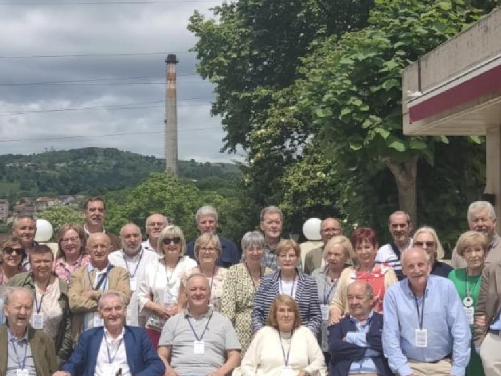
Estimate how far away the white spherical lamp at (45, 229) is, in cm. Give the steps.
Edge pixels: (43, 219), (43, 242)
True size: about 30.6 cm
Size in pixels = 242 - 219 = 23 px
Focal length: about 780 px
Distance = focal length * true size / size in pixels = 780 * 30.6 / 23 = 1037.7 cm
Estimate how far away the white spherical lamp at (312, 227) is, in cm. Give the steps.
Edge pixels: (312, 217), (312, 241)
True size: about 29.9 cm
Size in pixels = 241 - 217 = 24 px
Distance = focal length * true size / size in pixels = 780 * 29.9 / 24 = 971.8 cm
